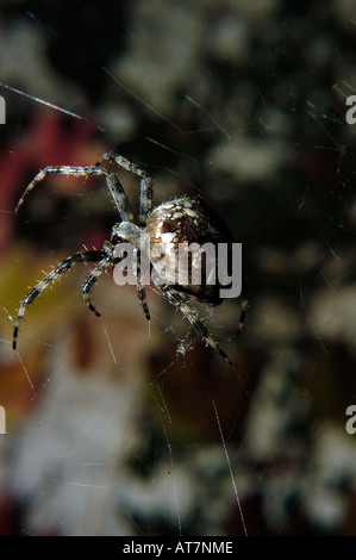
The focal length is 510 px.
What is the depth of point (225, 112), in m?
0.09
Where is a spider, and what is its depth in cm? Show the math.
Position in the image: (150, 223)
Opposite edges: (26, 187), (245, 297)
Size in pixels = √((245 - 26)² + (297 - 187)²) = 245 px
Physical size ≈ 2.8 cm
Distance from the camera = focal length × physical size / size in pixels = 510 × 2.8 / 245 = 5.8 cm
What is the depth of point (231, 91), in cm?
8.8
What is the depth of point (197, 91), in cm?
9.1
